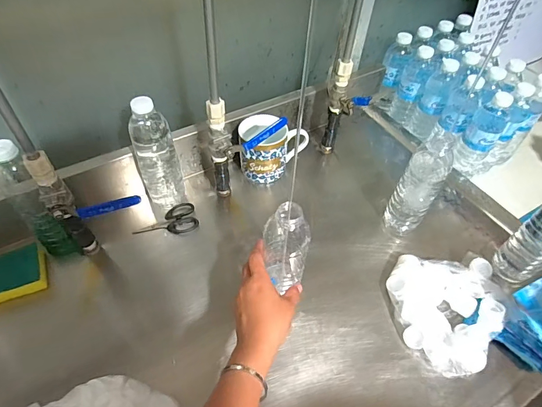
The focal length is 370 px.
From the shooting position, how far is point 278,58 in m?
0.760

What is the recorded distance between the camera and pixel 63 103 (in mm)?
622

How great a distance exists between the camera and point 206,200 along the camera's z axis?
68.3 cm

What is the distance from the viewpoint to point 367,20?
0.745 metres

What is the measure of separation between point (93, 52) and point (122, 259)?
1.149ft

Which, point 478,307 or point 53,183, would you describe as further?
point 478,307

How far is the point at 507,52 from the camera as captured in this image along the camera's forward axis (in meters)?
0.997

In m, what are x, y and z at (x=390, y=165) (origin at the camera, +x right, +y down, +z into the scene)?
(0.305, -0.097, 0.938)

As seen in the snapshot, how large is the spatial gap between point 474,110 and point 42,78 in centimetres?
76.7

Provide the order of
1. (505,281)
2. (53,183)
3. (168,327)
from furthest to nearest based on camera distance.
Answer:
1. (505,281)
2. (168,327)
3. (53,183)

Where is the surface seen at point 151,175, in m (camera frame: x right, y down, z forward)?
(-0.199, -0.047, 0.611)

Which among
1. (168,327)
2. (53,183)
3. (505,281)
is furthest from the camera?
(505,281)

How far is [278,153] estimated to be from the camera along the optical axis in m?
0.670

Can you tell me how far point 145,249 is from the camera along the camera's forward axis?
0.632 metres

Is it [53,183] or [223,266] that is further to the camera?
[223,266]

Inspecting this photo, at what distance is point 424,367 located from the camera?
524 mm

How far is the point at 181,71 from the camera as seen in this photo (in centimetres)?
67.1

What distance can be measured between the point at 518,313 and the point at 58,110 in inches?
31.59

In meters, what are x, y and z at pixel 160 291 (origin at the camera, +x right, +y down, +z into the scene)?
(-0.179, 0.142, 0.594)

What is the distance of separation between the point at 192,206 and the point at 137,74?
252 mm

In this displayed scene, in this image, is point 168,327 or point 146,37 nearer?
point 168,327

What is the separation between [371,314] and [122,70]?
583 millimetres

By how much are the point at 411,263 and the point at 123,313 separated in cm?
46.2
